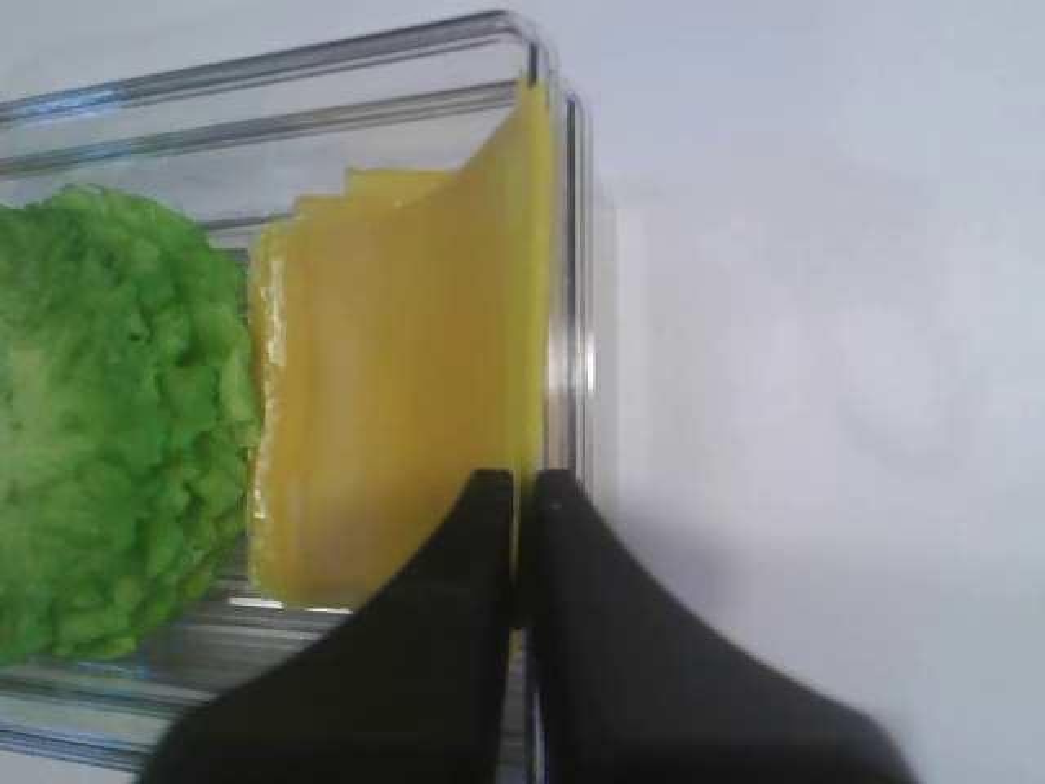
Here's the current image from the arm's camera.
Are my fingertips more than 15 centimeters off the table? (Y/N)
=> N
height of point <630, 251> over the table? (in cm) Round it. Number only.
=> 0
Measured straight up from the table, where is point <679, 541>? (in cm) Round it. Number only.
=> 0
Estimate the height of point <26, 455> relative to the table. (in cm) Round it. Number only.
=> 4
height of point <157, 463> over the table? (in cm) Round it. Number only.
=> 4
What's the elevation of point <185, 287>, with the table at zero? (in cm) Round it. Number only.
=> 3
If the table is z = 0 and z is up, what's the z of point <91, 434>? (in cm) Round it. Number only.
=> 4
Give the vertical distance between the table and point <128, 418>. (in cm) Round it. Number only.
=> 4
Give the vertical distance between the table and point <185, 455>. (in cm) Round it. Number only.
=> 4
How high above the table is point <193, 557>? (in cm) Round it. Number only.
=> 3
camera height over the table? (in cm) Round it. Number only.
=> 19
